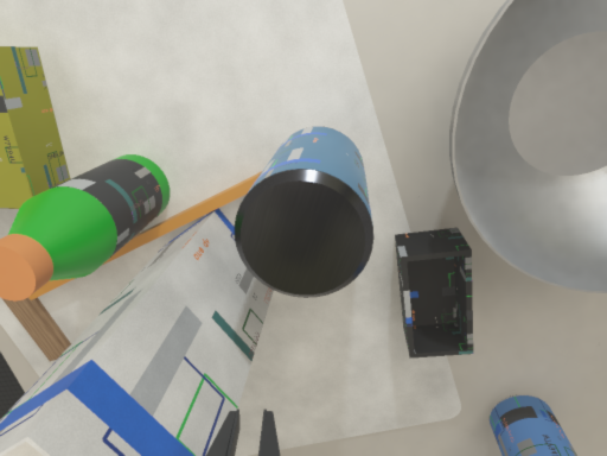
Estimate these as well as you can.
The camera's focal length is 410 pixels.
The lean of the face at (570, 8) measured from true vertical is 51 deg.
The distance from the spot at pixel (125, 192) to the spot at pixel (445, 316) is 26 cm.
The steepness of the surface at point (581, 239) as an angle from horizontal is 50 deg.
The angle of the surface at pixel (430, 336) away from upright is 0 deg.
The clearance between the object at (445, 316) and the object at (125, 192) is 18 cm.
